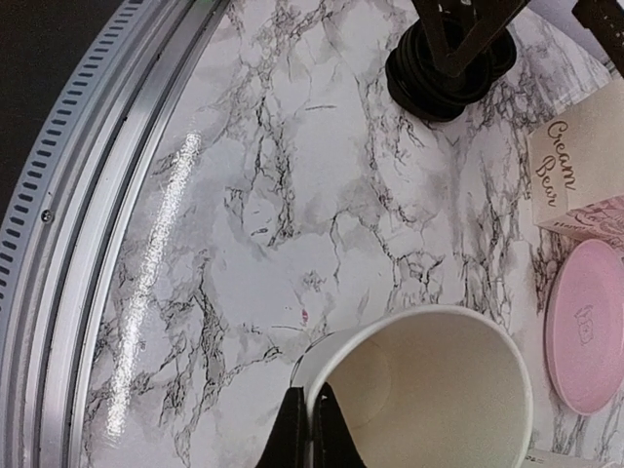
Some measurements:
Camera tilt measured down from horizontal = 73 degrees
